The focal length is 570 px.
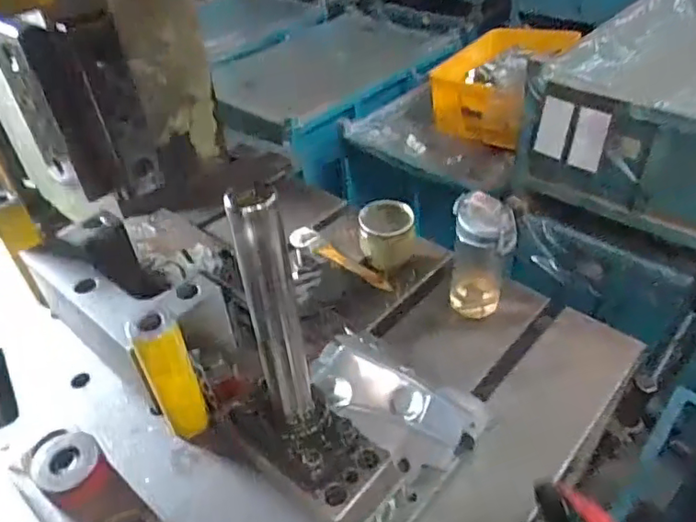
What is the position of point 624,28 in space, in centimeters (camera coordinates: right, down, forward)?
(90.9, -76.5, 187.4)

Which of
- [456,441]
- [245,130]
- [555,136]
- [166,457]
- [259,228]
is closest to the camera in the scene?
[259,228]

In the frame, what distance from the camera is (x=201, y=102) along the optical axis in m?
1.08

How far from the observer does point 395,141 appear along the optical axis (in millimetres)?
2307

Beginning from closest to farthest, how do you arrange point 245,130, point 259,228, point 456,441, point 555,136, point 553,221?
1. point 259,228
2. point 456,441
3. point 555,136
4. point 553,221
5. point 245,130

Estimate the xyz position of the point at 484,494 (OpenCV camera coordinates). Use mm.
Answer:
(151, 260, 632)

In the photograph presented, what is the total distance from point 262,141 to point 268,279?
199.4cm

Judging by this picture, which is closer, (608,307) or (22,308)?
(22,308)

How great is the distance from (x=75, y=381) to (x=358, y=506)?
333 mm

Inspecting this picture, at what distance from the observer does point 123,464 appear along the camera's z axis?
522 mm

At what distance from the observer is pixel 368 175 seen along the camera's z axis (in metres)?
2.21

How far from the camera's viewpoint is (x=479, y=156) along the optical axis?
204.5cm

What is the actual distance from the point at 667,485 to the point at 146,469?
4.303 feet

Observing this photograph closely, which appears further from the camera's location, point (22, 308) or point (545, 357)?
point (545, 357)

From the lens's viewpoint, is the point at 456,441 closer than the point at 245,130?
Yes

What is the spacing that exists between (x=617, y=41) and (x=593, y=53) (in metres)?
0.32

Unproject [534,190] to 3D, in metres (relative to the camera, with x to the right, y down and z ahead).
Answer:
(0.560, -0.211, 1.711)

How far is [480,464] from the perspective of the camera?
0.65m

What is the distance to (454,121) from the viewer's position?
2.11 metres

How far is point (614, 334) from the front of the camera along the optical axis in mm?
774

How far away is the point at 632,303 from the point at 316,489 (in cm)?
151.3

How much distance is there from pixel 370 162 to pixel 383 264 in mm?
1401

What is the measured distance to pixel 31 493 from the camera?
0.39 m
